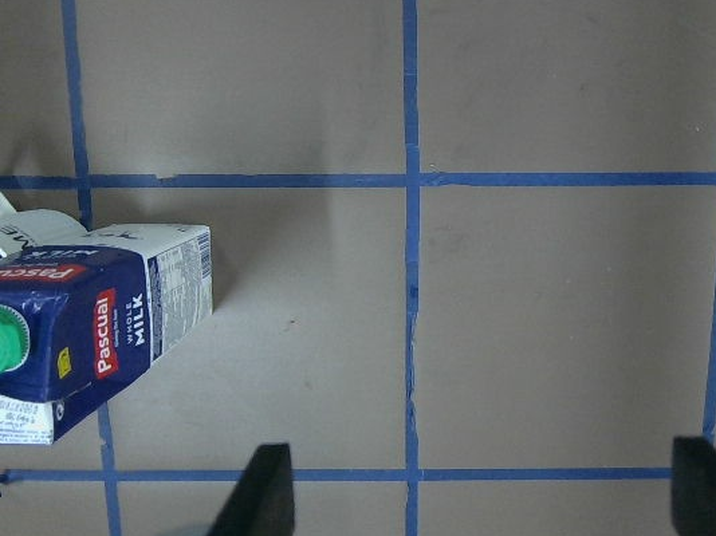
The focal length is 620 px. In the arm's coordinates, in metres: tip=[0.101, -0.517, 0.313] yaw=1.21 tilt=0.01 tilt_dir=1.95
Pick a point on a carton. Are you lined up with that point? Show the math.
Carton: pixel (93, 322)
Going straight down, the gripper lands at: (446, 262)
Offset right in the image ~ -0.181 m
Offset up in the image ~ -0.002 m
Image right, in the arm's axes = (cos(yaw), sin(yaw)) = (cos(1.21), sin(1.21)) = (0.353, 0.936)
Image up, in the arm's axes = (-sin(yaw), cos(yaw)) = (-0.936, 0.353)
Move = offset right * image right + offset up * image up = -0.181 * (0.353, 0.936) + (-0.002) * (-0.936, 0.353) = (-0.062, -0.170) m
New position = tip + move = (0.101, -0.517) + (-0.062, -0.170) = (0.039, -0.687) m
Distance to move = sqrt((-0.062)**2 + (-0.170)**2) = 0.181 m
Lined up (within 0.02 m)? 0.181 >= 0.02, so no
